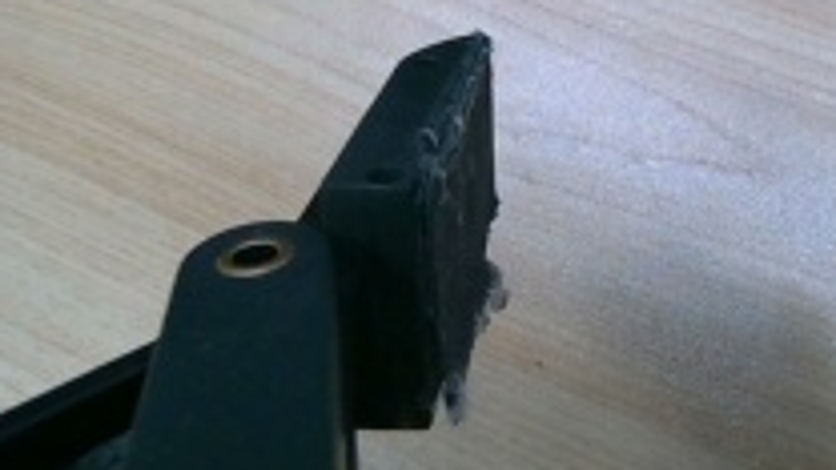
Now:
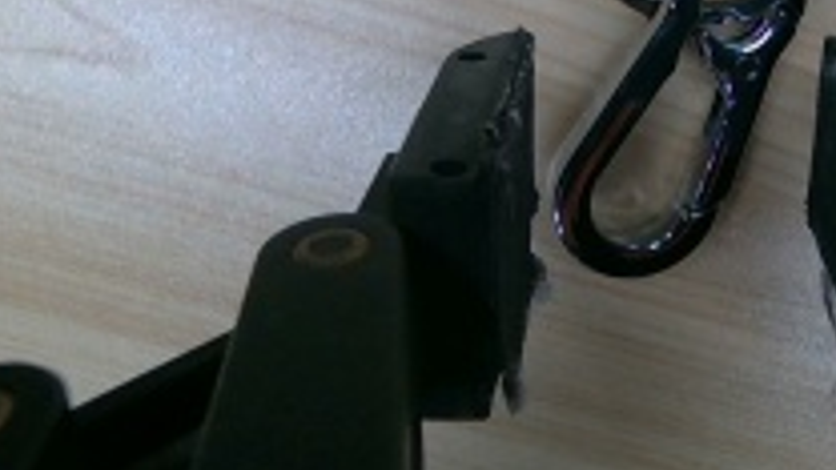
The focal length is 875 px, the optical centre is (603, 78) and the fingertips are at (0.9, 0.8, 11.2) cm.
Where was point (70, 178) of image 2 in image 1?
[687, 272]
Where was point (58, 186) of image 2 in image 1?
[674, 279]
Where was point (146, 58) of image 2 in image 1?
[780, 171]
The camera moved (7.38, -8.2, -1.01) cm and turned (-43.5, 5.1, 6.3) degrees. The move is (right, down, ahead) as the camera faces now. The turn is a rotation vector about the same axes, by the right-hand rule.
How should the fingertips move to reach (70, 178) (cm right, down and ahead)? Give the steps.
Match in image 1: (687, 272)
Lens distortion: small
Corrected for the turn = (687, 272) rotated by (43.5, -5.1, -6.3) degrees = (593, -454)
Disparity in y = -454 - 178 = -632 px
Pixels from centre = -454 - 78 = -532 px
Depth = (focal length · move down - pixels from centre · move ahead) / disparity = (875 · (-8.2) - (-532) · (-1.01)) / (-632) = (-7175 - 537.32) / (-632) = -7712.32 / (-632) = 12.2 cm
Right of the camera = (x - centre x) · depth / focal length = (70 - 603) · 12.2 / 875 = -7.4 cm
Down from the camera = (y - centre y) · depth / focal length = (178 - 78) · 12.2 / 875 = 1.4 cm
Offset = (right, down, depth) - fingertips = (-7.4, 1.4, 12.2) - (0.9, 0.8, 11.2) = (-8.3, 0.6, 1.0) cm
Between the fingers? no
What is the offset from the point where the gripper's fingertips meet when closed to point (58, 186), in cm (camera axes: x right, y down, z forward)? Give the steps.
Match in image 1: (674, 279)
Lens distortion: small
Corrected for the turn = (674, 279) rotated by (43.5, -5.1, -6.3) degrees = (579, -443)
Disparity in y = -443 - 186 = -629 px
Pixels from centre = -443 - 78 = -521 px
Depth = (focal length · move down - pixels from centre · move ahead) / disparity = (875 · (-8.2) - (-521) · (-1.01)) / (-629) = (-7175 - 526.21) / (-629) = -7701.21 / (-629) = 12.2 cm
Right of the camera = (x - centre x) · depth / focal length = (58 - 603) · 12.2 / 875 = -7.6 cm
Down from the camera = (y - centre y) · depth / focal length = (186 - 78) · 12.2 / 875 = 1.5 cm
Offset = (right, down, depth) - fingertips = (-7.6, 1.5, 12.2) - (0.9, 0.8, 11.2) = (-8.5, 0.7, 1.0) cm
Between the fingers? no
